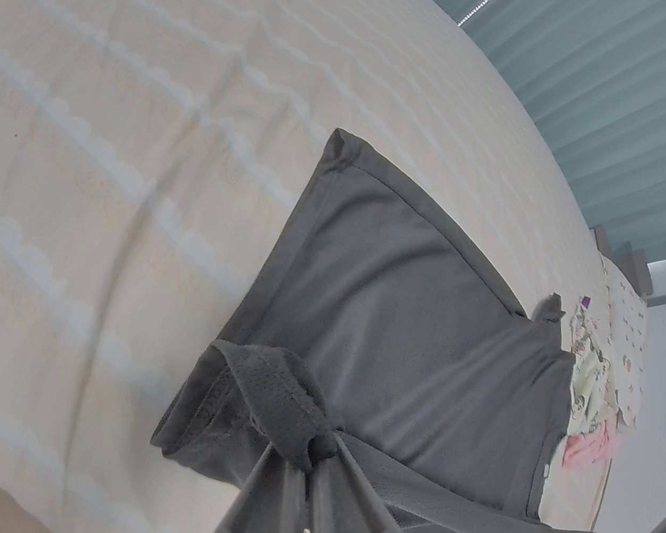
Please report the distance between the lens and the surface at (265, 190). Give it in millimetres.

199mm.

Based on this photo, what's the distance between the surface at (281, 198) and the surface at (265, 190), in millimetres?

14mm.

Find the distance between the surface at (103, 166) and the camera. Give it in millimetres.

138mm.

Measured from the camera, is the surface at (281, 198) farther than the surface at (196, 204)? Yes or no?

Yes.

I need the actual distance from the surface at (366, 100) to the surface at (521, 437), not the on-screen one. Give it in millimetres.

484mm.

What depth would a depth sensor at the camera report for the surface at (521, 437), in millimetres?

303mm.

